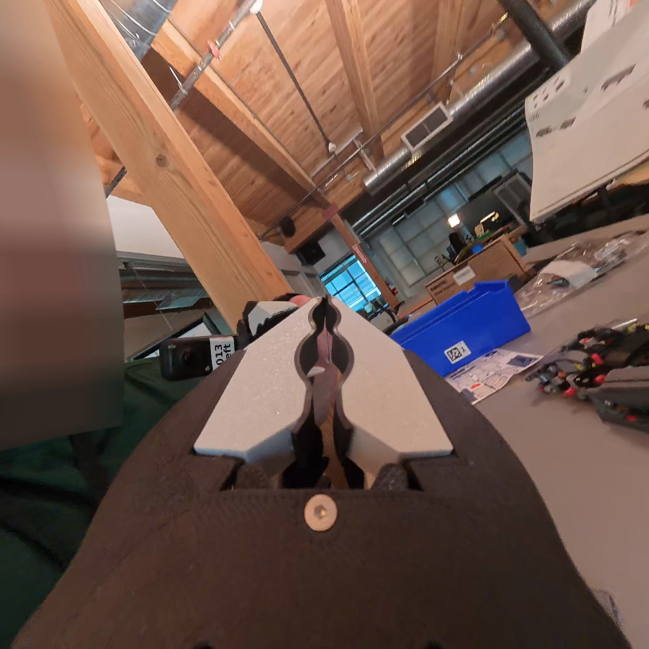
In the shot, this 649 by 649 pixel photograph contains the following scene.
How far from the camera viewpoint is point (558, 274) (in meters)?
0.538

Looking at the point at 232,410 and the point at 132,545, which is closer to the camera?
the point at 132,545

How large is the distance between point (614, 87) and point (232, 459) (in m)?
0.529

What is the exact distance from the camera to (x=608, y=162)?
306 millimetres

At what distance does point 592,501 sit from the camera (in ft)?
0.635

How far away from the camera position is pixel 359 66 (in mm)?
2800

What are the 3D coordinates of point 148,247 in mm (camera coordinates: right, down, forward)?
(-1635, -710, 2526)

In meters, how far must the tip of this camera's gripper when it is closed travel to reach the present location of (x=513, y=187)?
1.827

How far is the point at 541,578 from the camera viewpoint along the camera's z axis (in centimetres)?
4.2

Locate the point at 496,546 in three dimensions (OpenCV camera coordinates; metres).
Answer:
(0.029, 0.037, 0.045)

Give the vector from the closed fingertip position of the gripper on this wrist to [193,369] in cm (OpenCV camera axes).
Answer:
(-14.0, 6.3, 13.9)

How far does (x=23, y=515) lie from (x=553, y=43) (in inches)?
56.33

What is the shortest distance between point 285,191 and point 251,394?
5.163 meters

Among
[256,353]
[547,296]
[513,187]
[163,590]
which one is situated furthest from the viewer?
[513,187]

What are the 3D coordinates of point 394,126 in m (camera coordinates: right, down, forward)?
(1.201, -3.383, 4.662)

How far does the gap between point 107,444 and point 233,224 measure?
68.5 cm

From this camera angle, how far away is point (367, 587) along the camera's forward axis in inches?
1.61

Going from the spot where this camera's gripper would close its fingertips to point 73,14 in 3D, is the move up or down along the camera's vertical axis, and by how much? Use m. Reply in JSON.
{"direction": "up", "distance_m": 0.906}

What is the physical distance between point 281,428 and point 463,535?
0.138ft

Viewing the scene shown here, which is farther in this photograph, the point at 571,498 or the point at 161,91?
the point at 161,91

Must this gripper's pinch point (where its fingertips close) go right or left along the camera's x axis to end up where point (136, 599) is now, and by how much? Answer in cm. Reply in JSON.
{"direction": "left", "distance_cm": 2.8}

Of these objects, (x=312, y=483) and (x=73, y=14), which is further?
(x=73, y=14)

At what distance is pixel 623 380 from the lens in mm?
215

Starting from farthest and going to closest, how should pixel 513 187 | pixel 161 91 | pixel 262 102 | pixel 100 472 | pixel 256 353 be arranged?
pixel 262 102, pixel 161 91, pixel 513 187, pixel 100 472, pixel 256 353

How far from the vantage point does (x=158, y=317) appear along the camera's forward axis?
10.958ft

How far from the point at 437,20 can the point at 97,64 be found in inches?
172.03

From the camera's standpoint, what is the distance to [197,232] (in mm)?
803
